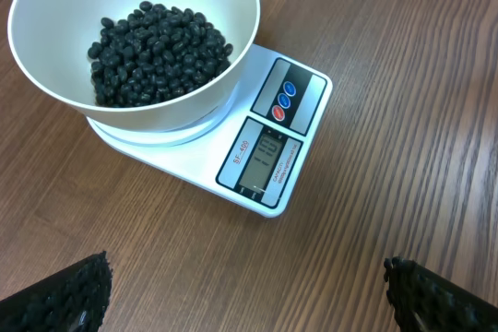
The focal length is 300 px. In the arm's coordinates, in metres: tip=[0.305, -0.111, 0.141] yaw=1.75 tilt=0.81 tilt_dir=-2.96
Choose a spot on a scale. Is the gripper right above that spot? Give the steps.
Scale: at (238, 152)
Going straight down, the gripper lands at: (255, 275)
Offset right in the picture ≈ -0.016 m
Offset up in the picture ≈ 0.098 m
Picture right, in the arm's axes = (cos(yaw), sin(yaw)) = (cos(1.75), sin(1.75)) = (-0.178, 0.984)
Picture up, in the arm's axes = (-sin(yaw), cos(yaw)) = (-0.984, -0.178)
Move = offset right × picture right + offset up × picture up = -0.016 × (-0.178, 0.984) + 0.098 × (-0.984, -0.178) = (-0.094, -0.033) m
New position = tip + move = (0.305, -0.111) + (-0.094, -0.033) = (0.211, -0.144) m
Length of the move = √((-0.094)² + (-0.033)²) = 0.100 m
Lined up (within 0.02 m)? 0.100 ≥ 0.02, so no
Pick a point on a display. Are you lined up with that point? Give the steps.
Display: at (260, 164)
Going straight down, the gripper lands at: (255, 275)
Offset right in the picture ≈ 0.004 m
Offset up in the picture ≈ 0.090 m
Picture right, in the arm's axes = (cos(yaw), sin(yaw)) = (cos(1.75), sin(1.75)) = (-0.178, 0.984)
Picture up, in the arm's axes = (-sin(yaw), cos(yaw)) = (-0.984, -0.178)
Move = offset right × picture right + offset up × picture up = 0.004 × (-0.178, 0.984) + 0.090 × (-0.984, -0.178) = (-0.089, -0.012) m
New position = tip + move = (0.305, -0.111) + (-0.089, -0.012) = (0.216, -0.123) m
Length of the move = √((-0.089)² + (-0.012)²) = 0.090 m
Lined up (within 0.02 m)? 0.090 ≥ 0.02, so no
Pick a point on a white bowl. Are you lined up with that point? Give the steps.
White bowl: at (55, 27)
Going straight down, the gripper lands at: (255, 275)
Offset right in the picture ≈ -0.157 m
Offset up in the picture ≈ 0.179 m
Picture right, in the arm's axes = (cos(yaw), sin(yaw)) = (cos(1.75), sin(1.75)) = (-0.178, 0.984)
Picture up, in the arm's axes = (-sin(yaw), cos(yaw)) = (-0.984, -0.178)
Move = offset right × picture right + offset up × picture up = -0.157 × (-0.178, 0.984) + 0.179 × (-0.984, -0.178) = (-0.148, -0.186) m
New position = tip + move = (0.305, -0.111) + (-0.148, -0.186) = (0.157, -0.297) m
Length of the move = √((-0.148)² + (-0.186)²) = 0.238 m
Lined up (within 0.02 m)? 0.238 ≥ 0.02, so no
